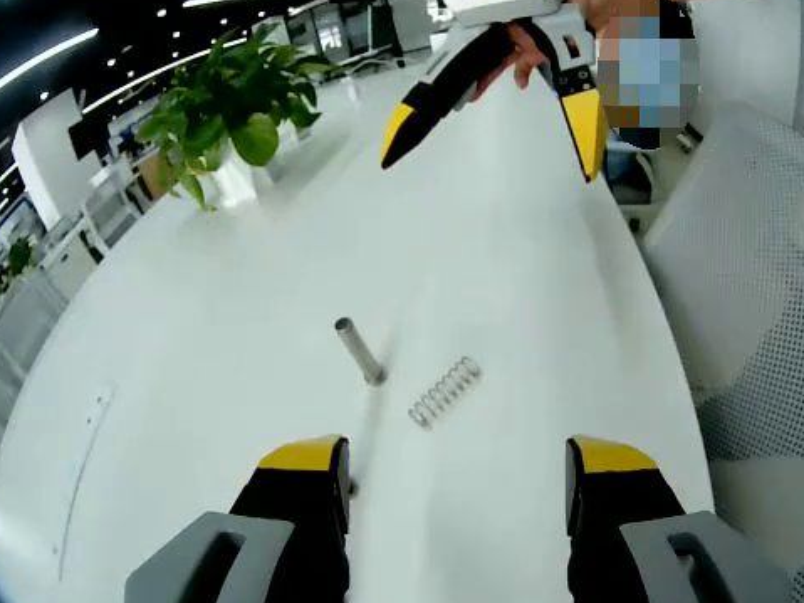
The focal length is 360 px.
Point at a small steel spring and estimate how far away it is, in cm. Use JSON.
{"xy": [437, 400], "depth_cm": 21.8}
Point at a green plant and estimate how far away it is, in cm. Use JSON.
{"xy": [254, 84], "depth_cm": 41.6}
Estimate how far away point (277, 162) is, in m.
0.677
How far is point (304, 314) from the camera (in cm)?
30.1
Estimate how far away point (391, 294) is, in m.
0.300
